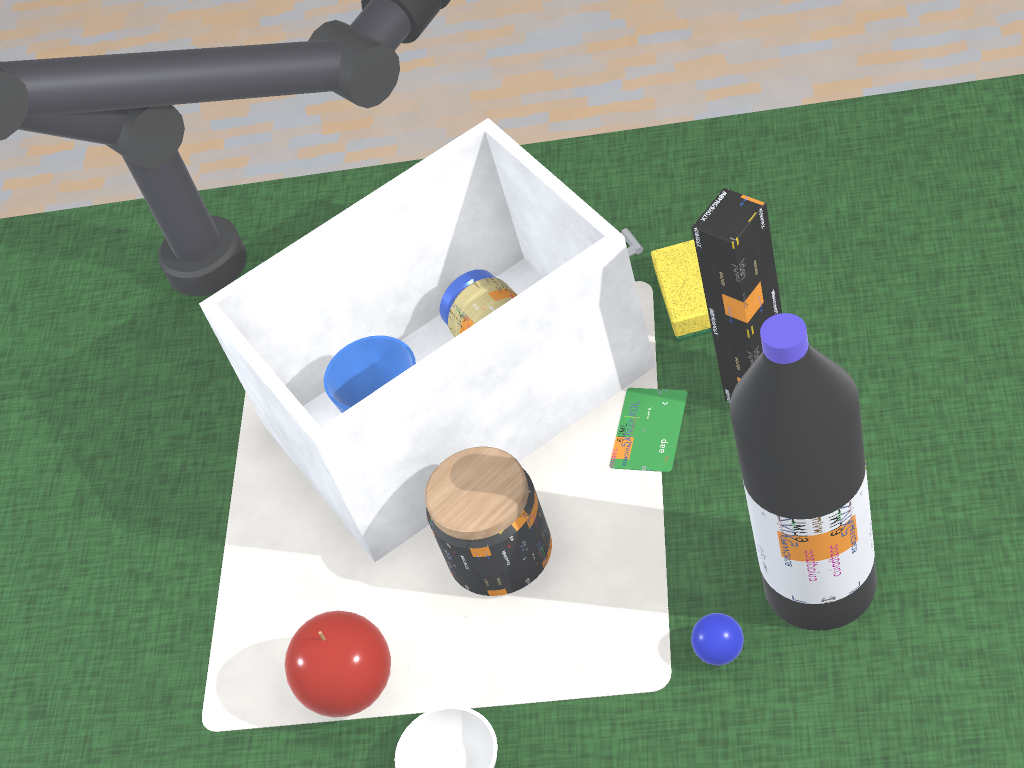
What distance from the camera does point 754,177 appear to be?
5.521ft

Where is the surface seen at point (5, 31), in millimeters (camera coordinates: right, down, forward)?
(-1047, -729, 3682)

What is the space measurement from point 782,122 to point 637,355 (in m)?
0.33

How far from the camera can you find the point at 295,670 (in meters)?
1.37

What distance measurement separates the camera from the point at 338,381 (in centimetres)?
155.1

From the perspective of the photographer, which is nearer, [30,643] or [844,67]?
[30,643]

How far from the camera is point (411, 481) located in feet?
4.80

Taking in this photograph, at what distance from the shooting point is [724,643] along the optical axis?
134.4 centimetres

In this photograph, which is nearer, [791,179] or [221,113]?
[791,179]

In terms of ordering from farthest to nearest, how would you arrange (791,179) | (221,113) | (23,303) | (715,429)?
(221,113) → (23,303) → (791,179) → (715,429)

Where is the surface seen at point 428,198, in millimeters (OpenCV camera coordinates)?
(-73, -162, 1558)

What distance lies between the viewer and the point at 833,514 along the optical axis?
49.37 inches

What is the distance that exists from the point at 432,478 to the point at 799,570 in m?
0.30

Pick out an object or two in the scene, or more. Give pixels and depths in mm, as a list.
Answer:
- jar (488, 521): 1381 mm
- bottle (805, 479): 1216 mm

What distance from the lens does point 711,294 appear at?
1.41 metres

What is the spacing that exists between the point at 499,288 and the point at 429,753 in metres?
0.42

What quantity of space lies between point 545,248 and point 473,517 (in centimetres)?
31.6

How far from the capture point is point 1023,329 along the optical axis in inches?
59.35
